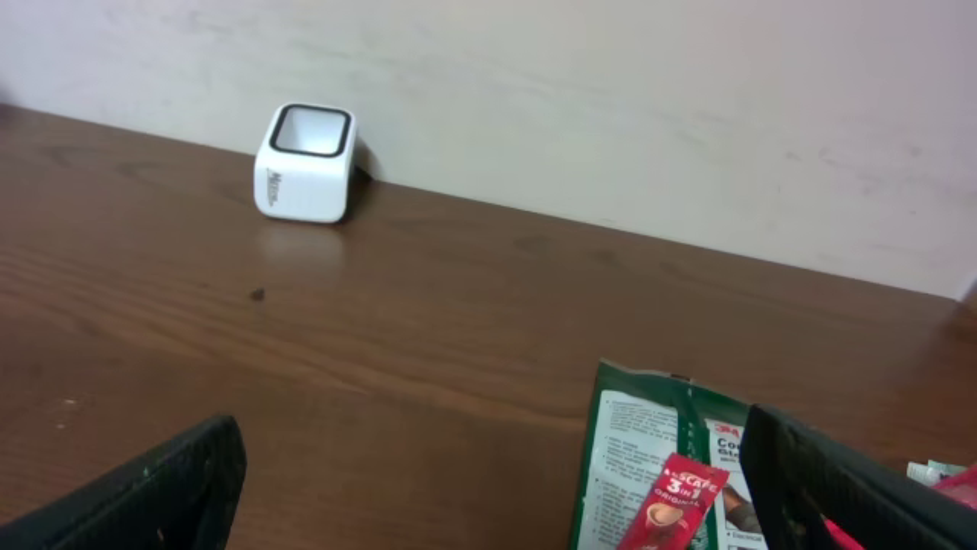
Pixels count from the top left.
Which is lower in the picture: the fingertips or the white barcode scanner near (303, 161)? In the picture, the fingertips appear lower than the white barcode scanner near (303, 161).
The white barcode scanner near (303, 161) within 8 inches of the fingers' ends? no
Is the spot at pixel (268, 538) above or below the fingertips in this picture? In the picture, the spot at pixel (268, 538) is below the fingertips.
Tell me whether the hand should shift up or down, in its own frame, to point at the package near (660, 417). To aim directly at the package near (660, 417), the end effector must shift, in its own frame, down.
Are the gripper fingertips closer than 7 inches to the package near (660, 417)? no
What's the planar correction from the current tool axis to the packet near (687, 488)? Just 4.5 inches to the right and 6.1 inches down.
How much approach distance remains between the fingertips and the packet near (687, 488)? Close to 5.2 inches.
